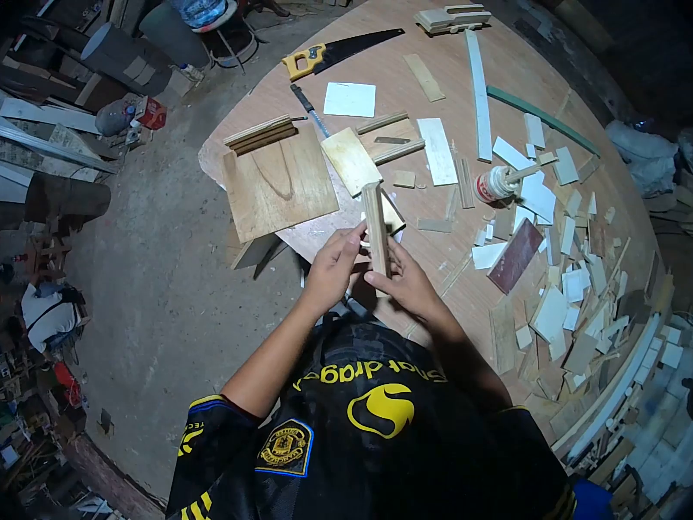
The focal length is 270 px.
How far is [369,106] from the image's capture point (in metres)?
0.64

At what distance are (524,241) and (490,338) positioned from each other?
0.980 feet

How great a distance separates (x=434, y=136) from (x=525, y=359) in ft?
2.45

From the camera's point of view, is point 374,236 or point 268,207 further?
point 268,207

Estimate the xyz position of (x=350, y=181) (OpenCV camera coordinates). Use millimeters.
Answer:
(11, -194, 646)

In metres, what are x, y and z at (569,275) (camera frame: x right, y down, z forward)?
(0.738, 0.044, 0.654)

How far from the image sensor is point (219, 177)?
2.172 ft

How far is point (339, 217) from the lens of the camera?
0.67 meters

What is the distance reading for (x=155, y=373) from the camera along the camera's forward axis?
5.018 feet

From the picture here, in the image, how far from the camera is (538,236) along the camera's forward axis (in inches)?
25.40

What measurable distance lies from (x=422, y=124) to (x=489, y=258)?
415mm

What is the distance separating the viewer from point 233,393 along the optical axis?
1.089ft

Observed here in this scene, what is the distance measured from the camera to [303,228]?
671 millimetres

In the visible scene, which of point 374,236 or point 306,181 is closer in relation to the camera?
point 374,236

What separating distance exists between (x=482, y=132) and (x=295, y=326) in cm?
70.4

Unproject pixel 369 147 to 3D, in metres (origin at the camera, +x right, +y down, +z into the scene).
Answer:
(0.061, -0.292, 0.647)

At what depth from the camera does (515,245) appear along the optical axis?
645 millimetres

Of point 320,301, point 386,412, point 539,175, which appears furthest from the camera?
point 539,175

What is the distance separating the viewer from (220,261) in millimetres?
1479

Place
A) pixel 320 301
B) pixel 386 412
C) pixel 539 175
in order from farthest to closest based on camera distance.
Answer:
pixel 539 175
pixel 320 301
pixel 386 412

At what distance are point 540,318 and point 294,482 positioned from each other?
785 millimetres

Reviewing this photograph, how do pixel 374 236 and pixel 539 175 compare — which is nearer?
pixel 374 236

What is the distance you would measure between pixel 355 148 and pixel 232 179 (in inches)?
13.46
